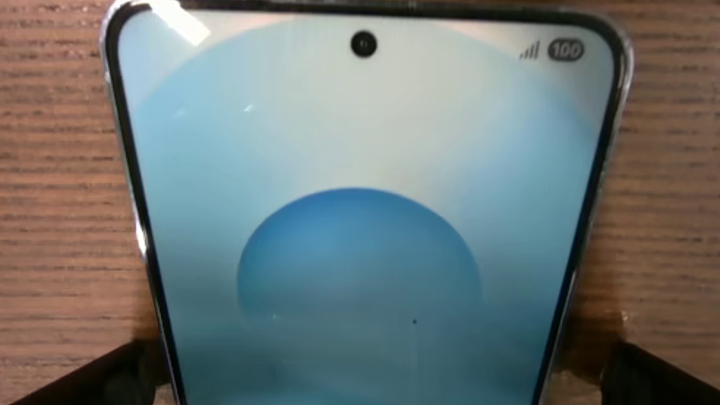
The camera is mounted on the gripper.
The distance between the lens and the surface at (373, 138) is 6.9 cm.
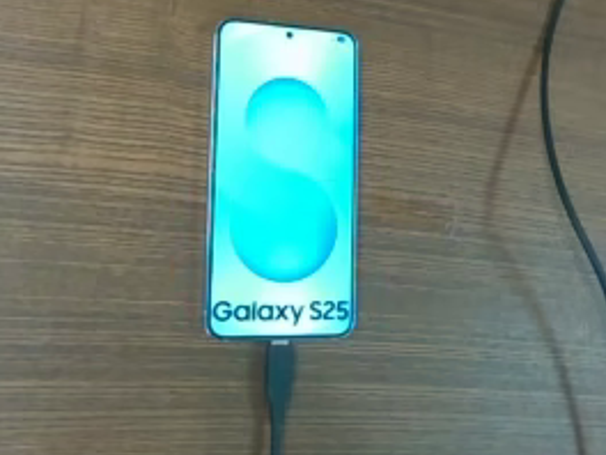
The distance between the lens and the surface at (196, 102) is 34.2 cm.
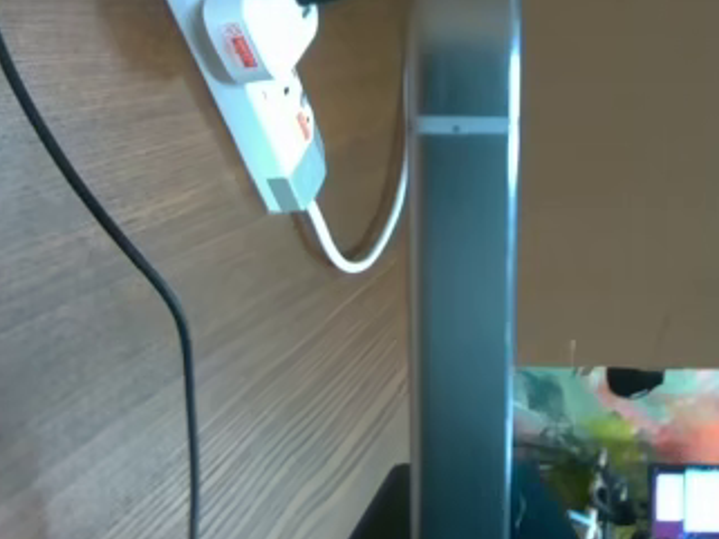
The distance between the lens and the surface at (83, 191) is 31.7 cm.
